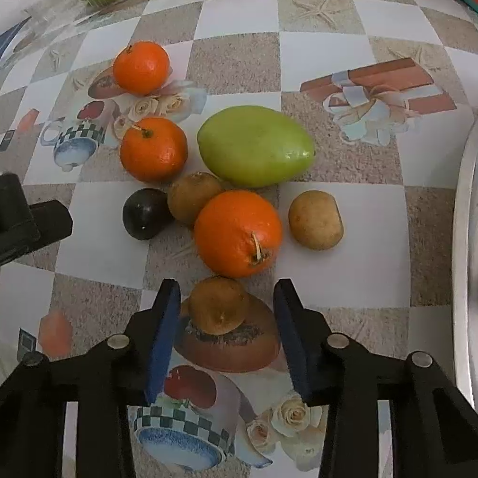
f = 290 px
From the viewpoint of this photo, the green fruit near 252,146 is 0.12 m away.
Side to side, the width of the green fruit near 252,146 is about 0.05 m.
